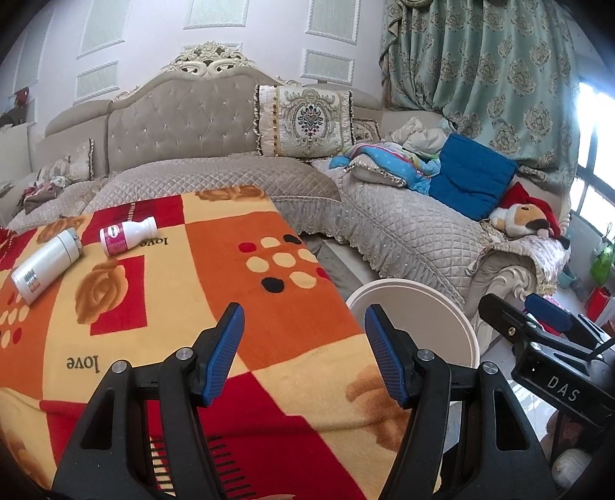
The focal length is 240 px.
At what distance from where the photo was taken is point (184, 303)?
25.9 centimetres

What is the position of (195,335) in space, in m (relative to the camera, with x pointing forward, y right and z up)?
(0.224, -0.117, -0.090)

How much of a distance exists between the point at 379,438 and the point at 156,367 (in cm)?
18.3

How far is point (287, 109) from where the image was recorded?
4.272 feet

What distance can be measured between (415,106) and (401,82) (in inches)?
11.23

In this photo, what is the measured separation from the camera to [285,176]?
1139mm

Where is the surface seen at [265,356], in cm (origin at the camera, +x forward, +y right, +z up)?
(21.4, -3.8, -10.3)

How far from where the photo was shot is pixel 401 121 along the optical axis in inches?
63.29

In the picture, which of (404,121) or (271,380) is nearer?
(271,380)

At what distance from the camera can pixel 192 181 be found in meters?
0.996

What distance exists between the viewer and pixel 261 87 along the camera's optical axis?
124.7 cm

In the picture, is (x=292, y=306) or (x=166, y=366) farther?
(x=292, y=306)

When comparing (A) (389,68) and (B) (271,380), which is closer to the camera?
(B) (271,380)

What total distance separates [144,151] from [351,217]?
54.88 inches

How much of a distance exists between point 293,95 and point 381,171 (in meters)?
0.797

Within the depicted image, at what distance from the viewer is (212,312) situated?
0.253 metres

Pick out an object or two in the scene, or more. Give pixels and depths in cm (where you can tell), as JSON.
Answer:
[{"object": "pink label", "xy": [117, 240], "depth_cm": 30.1}, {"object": "white flask", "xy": [46, 265]}]

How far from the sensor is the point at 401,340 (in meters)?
0.085
